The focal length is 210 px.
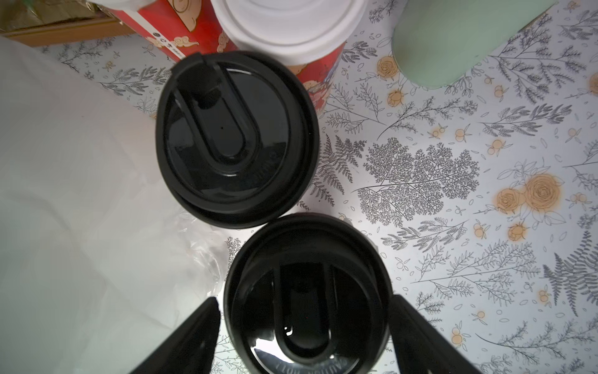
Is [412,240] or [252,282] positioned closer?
[252,282]

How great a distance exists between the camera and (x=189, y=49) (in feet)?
0.595

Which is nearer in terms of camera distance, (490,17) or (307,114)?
(307,114)

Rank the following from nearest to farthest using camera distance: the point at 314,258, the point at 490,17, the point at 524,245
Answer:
the point at 314,258 < the point at 490,17 < the point at 524,245

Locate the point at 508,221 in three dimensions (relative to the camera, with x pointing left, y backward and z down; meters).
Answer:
(-0.264, -0.266, 0.039)

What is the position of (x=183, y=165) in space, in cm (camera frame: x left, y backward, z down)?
(5.8, -10.3, -1.1)

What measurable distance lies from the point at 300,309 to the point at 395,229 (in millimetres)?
218

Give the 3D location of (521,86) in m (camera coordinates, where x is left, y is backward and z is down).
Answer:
(-0.279, -0.265, -0.121)

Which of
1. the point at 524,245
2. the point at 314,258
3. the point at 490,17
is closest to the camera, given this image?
the point at 314,258

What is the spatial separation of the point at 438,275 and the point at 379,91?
23.5 cm

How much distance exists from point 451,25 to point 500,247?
0.251 m

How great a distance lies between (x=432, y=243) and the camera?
10.68 inches

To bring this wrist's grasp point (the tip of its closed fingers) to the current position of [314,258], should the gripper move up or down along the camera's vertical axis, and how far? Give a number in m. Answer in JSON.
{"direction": "up", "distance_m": 0.022}

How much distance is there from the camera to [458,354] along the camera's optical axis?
0.064 metres

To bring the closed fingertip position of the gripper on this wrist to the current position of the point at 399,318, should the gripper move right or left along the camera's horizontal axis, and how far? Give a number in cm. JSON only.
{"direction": "right", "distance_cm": 3.9}

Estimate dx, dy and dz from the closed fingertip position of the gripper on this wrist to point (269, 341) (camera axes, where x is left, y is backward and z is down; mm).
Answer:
(15, -2, 15)

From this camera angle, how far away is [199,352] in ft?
0.261

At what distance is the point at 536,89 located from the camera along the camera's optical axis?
26.4 centimetres

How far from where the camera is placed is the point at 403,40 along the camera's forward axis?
24.8 cm

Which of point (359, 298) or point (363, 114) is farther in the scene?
point (363, 114)

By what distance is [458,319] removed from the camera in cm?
26.9

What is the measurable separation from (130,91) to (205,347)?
34.7cm

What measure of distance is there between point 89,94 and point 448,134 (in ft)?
1.628

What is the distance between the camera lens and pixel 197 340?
0.250 ft

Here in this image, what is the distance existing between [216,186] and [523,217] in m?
0.363

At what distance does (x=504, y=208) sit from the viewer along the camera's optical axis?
0.267 metres

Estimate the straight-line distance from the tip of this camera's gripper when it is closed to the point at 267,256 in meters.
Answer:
0.027
